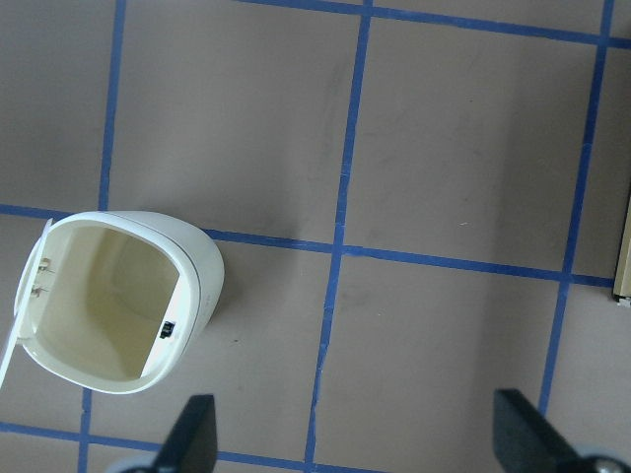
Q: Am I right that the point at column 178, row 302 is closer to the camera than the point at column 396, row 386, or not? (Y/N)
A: Y
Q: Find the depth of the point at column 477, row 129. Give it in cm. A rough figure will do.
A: 45 cm
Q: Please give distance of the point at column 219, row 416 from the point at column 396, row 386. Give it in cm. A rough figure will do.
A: 19 cm
